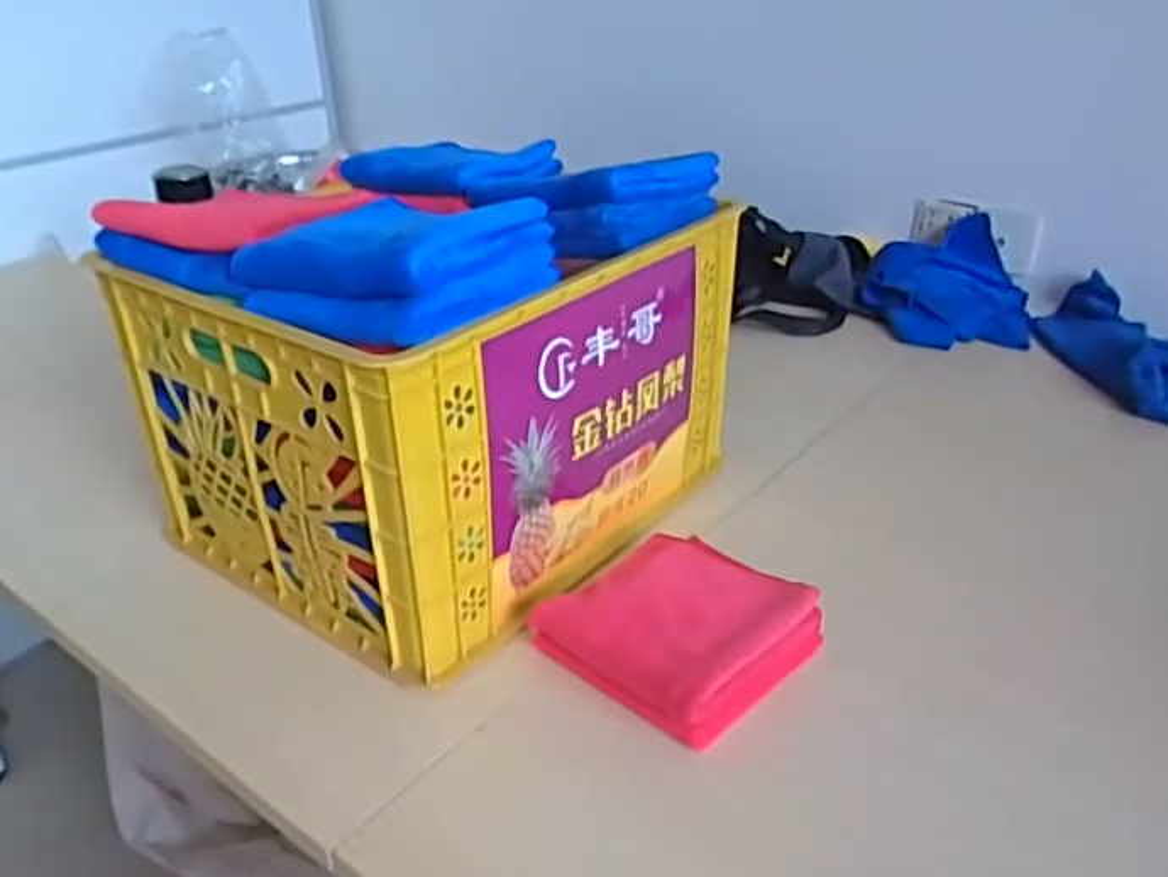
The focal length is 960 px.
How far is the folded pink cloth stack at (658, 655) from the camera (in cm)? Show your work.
Edge pixels: (540, 603), (732, 726)
Actual size ≈ 18.3 cm
Size in the image = √((732 − 540)² + (726 − 603)²) = 228 px
Distance from the camera = focal length × actual size / size in the image = 960 × 18.3 / 228 = 77.1 cm
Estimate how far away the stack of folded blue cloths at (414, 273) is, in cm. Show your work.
Edge pixels: (241, 304), (552, 226)
Actual size ≈ 23.7 cm
Size in the image = √((552 − 241)² + (304 − 226)²) = 321 px
Distance from the camera = focal length × actual size / size in the image = 960 × 23.7 / 321 = 70.9 cm
